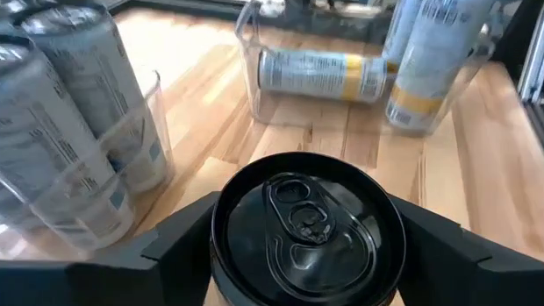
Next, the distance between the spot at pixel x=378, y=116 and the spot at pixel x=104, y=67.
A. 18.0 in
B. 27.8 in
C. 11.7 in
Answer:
C
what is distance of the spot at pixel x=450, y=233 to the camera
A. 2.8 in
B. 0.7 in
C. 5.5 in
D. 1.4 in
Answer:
A
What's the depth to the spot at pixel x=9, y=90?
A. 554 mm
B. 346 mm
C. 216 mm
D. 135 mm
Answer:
D
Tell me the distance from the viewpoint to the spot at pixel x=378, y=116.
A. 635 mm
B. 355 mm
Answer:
B
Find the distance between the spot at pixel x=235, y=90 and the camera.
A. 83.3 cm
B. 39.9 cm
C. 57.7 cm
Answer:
B
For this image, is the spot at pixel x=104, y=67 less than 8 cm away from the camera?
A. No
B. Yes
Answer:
A
